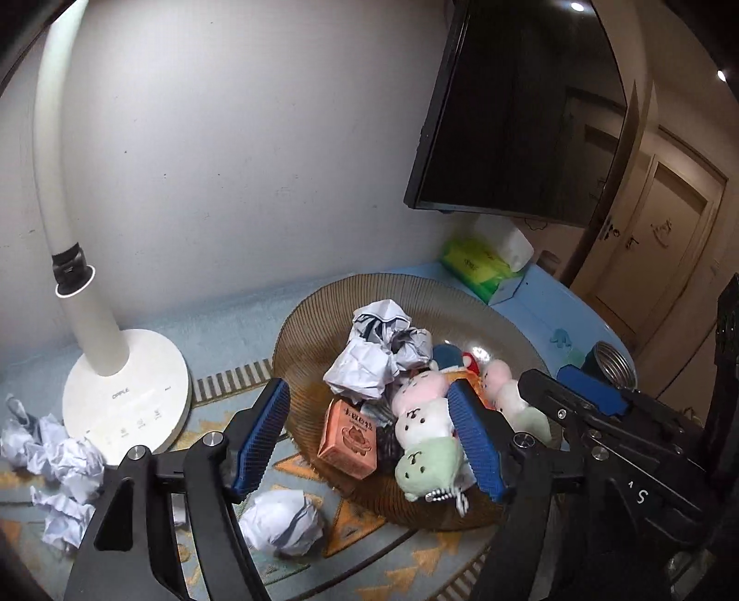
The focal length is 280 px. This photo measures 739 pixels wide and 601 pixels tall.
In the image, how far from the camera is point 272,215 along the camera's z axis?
298 mm

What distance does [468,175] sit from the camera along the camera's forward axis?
0.909ft

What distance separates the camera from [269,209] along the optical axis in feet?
0.954

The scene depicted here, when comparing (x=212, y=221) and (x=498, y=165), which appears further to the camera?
(x=498, y=165)

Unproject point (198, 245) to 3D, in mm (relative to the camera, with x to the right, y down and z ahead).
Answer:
(-181, -68, 264)

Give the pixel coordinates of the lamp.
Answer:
(125, 398)

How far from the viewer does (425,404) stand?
19.5 centimetres

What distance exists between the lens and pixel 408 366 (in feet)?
0.854

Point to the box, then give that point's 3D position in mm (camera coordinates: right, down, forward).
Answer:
(349, 439), at (-12, 96, 191)

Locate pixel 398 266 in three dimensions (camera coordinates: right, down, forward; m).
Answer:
(0.056, -0.074, 0.489)

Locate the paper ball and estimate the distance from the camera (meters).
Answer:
(282, 520), 0.134 meters

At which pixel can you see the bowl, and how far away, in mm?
(296, 333), 240 mm

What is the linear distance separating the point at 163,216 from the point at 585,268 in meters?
2.106

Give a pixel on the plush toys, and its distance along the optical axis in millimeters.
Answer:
(427, 430), 180 millimeters

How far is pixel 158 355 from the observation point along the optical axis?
0.228 metres

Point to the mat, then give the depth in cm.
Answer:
(203, 412), 21.8 cm

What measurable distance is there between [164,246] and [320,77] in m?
0.239

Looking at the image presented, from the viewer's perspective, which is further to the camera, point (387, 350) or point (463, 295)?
point (463, 295)

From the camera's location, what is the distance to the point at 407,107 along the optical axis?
0.961ft

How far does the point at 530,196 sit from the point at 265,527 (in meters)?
0.526

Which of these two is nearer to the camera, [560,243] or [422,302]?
[422,302]

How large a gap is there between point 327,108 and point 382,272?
282 millimetres

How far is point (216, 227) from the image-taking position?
26.6cm
